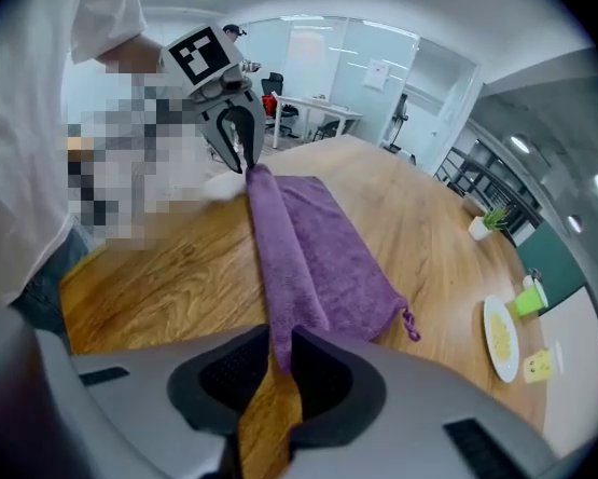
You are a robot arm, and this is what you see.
Prompt: closer one? point (174, 242) / point (182, 204)
Response: Point (174, 242)

Prompt: More than 8.7 centimetres between the camera and point (166, 220)? True or false?
Response: True

Prompt: For this image, determine the depth of point (333, 109). Report lengths in cm. Write numbers in words.
Response: One hundred sixty-seven centimetres

Prompt: distance from point (182, 204) to point (185, 241) in cm? Write numbers in words.
Response: Eight centimetres

